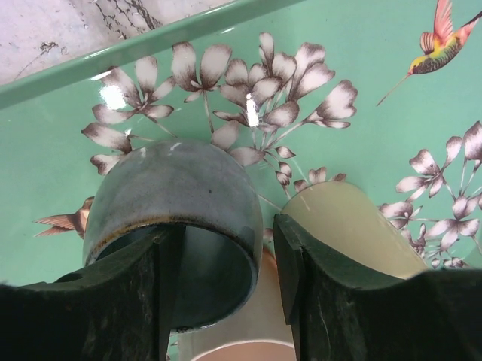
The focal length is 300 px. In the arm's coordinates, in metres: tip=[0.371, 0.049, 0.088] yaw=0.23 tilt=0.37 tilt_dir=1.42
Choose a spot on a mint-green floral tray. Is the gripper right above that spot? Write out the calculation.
Mint-green floral tray: pixel (361, 90)
Where the gripper would land: (228, 218)
Offset right in the picture ~ 0.097 m
Offset up in the picture ~ 0.045 m
Picture right, in the arm's axes = (cos(yaw), sin(yaw)) = (cos(0.23), sin(0.23)) = (0.974, 0.228)
Picture up, in the arm's axes = (-sin(yaw), cos(yaw)) = (-0.228, 0.974)
Move = offset right * picture right + offset up * picture up = 0.097 * (0.974, 0.228) + 0.045 * (-0.228, 0.974) = (0.084, 0.066) m
Goal = tip + move = (0.371, 0.049) + (0.084, 0.066) = (0.455, 0.115) m
Length of the move = sqrt(0.084**2 + 0.066**2) = 0.107 m
Lined up (within 0.02 m)? 0.107 >= 0.02, so no
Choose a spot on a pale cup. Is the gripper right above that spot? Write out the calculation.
Pale cup: pixel (354, 226)
Where the gripper would land: (228, 218)
Offset right in the picture ~ 0.080 m
Offset up in the picture ~ -0.026 m
Picture right, in the arm's axes = (cos(yaw), sin(yaw)) = (cos(0.23), sin(0.23)) = (0.974, 0.228)
Picture up, in the arm's axes = (-sin(yaw), cos(yaw)) = (-0.228, 0.974)
Move = offset right * picture right + offset up * picture up = 0.080 * (0.974, 0.228) + (-0.026) * (-0.228, 0.974) = (0.084, -0.007) m
Goal = tip + move = (0.371, 0.049) + (0.084, -0.007) = (0.455, 0.042) m
Length of the move = sqrt(0.084**2 + (-0.007)**2) = 0.084 m
Lined up (within 0.02 m)? 0.084 >= 0.02, so no
